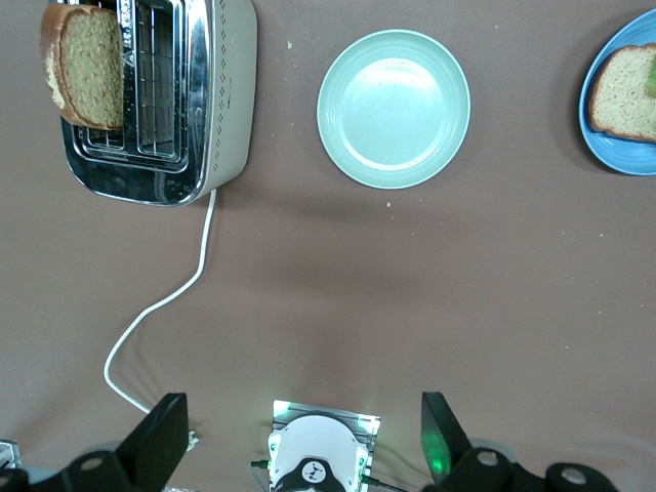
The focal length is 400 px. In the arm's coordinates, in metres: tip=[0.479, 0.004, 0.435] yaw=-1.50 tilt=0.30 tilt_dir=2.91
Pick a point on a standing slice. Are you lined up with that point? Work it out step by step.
Standing slice: at (88, 67)
Where the gripper would land: (352, 180)
Offset right in the picture ≈ -0.230 m
Offset up in the picture ≈ 0.145 m
Picture right, in the arm's axes = (cos(yaw), sin(yaw)) = (cos(-1.50), sin(-1.50)) = (0.071, -0.997)
Picture up, in the arm's axes = (-sin(yaw), cos(yaw)) = (0.997, 0.071)
Move = offset right × picture right + offset up × picture up = -0.230 × (0.071, -0.997) + 0.145 × (0.997, 0.071) = (0.128, 0.240) m
Goal = tip + move = (0.479, 0.004) + (0.128, 0.240) = (0.607, 0.244) m
Length of the move = √(0.128² + 0.240²) = 0.272 m
Lined up (within 0.02 m)? 0.272 ≥ 0.02, so no
